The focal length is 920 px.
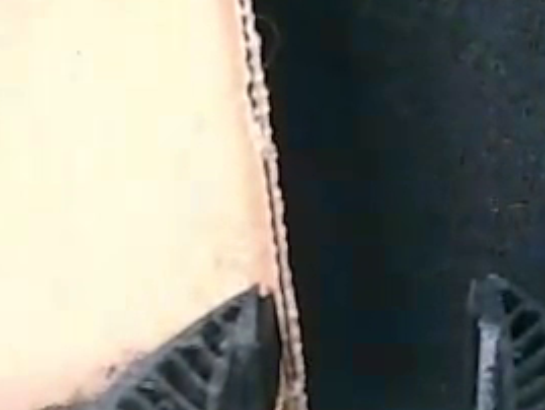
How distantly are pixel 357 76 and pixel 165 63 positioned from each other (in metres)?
0.04

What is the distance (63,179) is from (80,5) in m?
0.03

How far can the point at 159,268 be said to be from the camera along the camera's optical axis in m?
0.16

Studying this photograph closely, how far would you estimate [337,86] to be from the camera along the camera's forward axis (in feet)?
0.57

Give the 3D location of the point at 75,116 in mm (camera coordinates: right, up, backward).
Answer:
(-34, 16, -166)

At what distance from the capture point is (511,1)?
0.563 feet

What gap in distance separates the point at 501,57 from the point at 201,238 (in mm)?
66

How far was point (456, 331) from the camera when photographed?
0.17m

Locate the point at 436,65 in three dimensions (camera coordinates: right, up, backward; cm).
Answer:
(3.1, 2.6, -17.1)

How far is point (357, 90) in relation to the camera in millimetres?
172

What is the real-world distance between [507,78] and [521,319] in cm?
6.4

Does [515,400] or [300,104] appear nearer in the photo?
[515,400]

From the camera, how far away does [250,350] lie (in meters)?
0.12

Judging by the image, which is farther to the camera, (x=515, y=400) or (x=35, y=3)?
(x=35, y=3)

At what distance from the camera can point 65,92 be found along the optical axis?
167 mm

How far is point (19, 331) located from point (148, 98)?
0.05 m

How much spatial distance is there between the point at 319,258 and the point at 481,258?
0.098 feet

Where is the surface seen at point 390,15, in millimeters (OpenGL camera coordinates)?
(22, 36, -173)

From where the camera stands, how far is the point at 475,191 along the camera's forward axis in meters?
0.17

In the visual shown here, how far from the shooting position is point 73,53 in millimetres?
167
